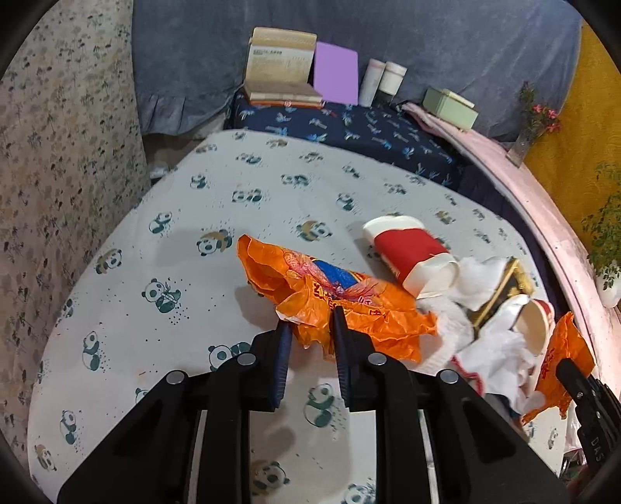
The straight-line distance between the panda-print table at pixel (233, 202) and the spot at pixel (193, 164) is 11 cm.
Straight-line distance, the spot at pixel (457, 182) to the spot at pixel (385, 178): 55 cm.
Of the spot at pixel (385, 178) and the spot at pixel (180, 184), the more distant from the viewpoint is the spot at pixel (385, 178).
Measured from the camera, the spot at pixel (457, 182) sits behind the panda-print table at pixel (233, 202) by 46 cm.
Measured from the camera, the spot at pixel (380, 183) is 34 cm away.
